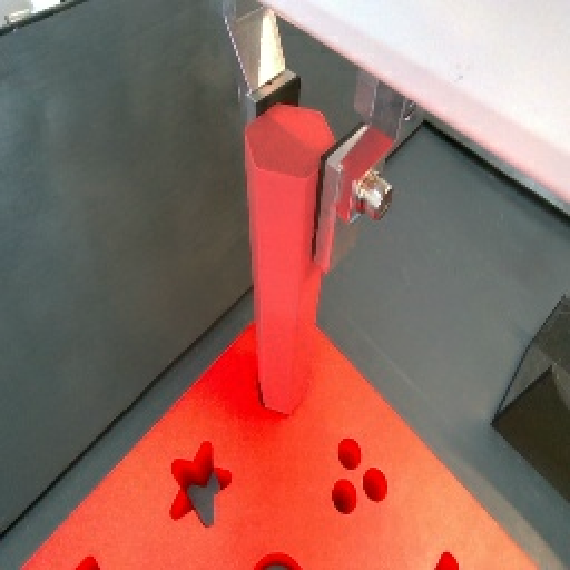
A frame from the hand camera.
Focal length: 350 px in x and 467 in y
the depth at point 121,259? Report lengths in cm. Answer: Approximately 26.6 centimeters.
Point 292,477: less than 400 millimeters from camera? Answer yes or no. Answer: yes
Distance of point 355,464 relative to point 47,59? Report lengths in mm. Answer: The distance is about 292 millimeters.
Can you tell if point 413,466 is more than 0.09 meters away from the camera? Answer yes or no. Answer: yes
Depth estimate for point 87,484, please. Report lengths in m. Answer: It's roughly 0.255 meters from the lens.
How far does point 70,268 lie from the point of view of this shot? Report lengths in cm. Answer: About 24.8 centimeters from the camera.
